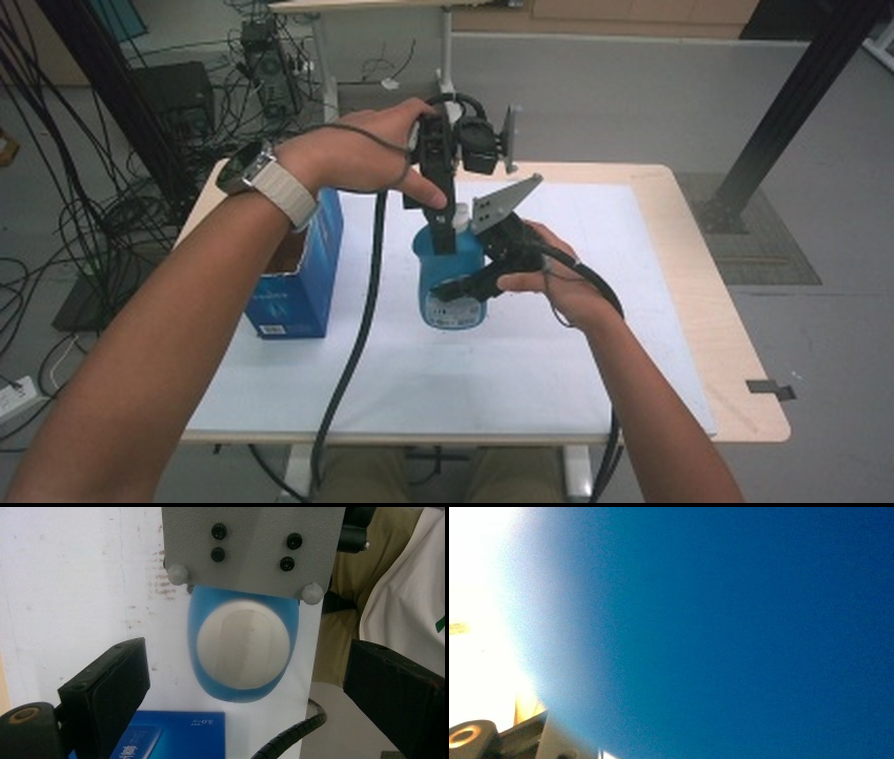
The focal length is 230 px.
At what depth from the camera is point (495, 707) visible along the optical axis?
34.9 cm
